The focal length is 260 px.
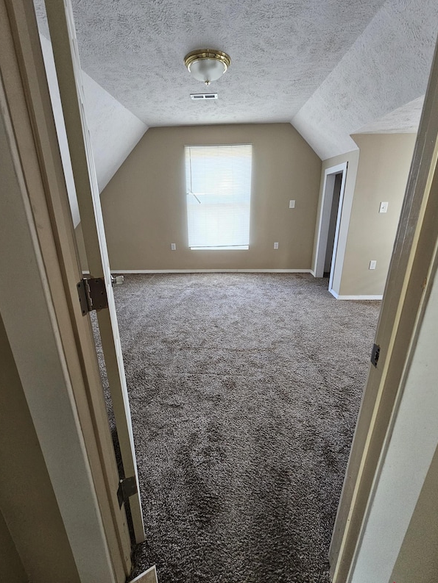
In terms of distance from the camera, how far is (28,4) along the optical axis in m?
0.48

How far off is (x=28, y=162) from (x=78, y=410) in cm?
57

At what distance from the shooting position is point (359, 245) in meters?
3.42

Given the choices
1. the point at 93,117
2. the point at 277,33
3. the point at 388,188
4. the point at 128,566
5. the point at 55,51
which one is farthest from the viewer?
the point at 388,188

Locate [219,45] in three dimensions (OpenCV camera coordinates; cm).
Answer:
(0, -178, 181)

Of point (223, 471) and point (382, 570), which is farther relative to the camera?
point (223, 471)

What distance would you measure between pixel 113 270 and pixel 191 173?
2.21m

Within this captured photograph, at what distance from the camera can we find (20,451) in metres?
0.70

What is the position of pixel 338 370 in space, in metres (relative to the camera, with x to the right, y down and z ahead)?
(1.00, 0.65, 2.19)

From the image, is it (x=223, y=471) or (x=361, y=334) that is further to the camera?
(x=361, y=334)

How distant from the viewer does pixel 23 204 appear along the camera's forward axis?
1.55 feet

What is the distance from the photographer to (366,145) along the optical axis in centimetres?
300

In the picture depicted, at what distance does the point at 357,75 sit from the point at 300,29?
0.73 metres

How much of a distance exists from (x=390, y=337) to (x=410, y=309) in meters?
0.10

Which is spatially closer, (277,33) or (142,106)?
(277,33)

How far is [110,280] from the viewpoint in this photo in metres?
0.82

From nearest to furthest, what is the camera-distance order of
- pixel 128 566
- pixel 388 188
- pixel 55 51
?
pixel 55 51 < pixel 128 566 < pixel 388 188

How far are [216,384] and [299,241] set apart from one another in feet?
11.0

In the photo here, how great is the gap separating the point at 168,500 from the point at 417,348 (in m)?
1.28

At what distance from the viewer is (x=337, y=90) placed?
2.43m

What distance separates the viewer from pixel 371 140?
298cm

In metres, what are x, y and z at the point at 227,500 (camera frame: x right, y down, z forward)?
(0.04, 0.98, 1.24)

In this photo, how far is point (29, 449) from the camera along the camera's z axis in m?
0.69
